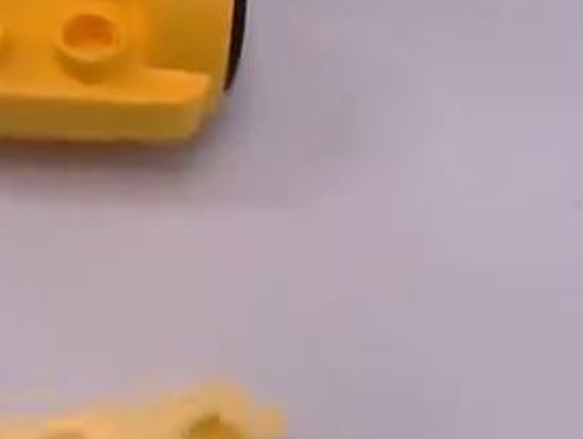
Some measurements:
camera-to-spot at pixel (401, 364) distance:
128 mm
lens-to-spot at pixel (562, 11) distance:
175 mm
camera range to the spot at pixel (420, 37):
163 mm
the spot at pixel (272, 26) distance from viewpoint:
156 mm
3D distance between the spot at pixel (562, 11) and the spot at pixel (272, 26):
60 mm
the spot at pixel (401, 364) / the spot at pixel (205, 39) distance:
56 mm
